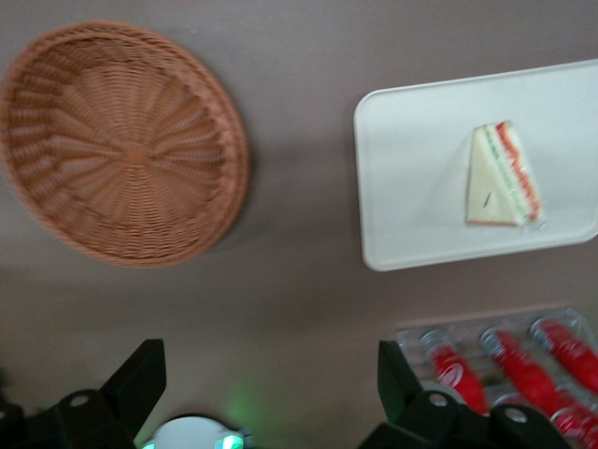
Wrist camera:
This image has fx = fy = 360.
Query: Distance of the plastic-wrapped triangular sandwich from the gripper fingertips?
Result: 41.7 centimeters.
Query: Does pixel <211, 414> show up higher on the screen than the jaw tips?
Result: No.
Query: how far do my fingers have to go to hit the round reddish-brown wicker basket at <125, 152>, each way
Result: Left: 21.6 centimeters, then up: 10.0 centimeters, then forward: 33.0 centimeters.
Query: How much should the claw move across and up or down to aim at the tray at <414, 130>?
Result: Right: 16.7 centimeters, then up: 13.0 centimeters.
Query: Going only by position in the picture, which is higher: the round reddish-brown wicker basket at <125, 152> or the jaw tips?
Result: The round reddish-brown wicker basket at <125, 152>.
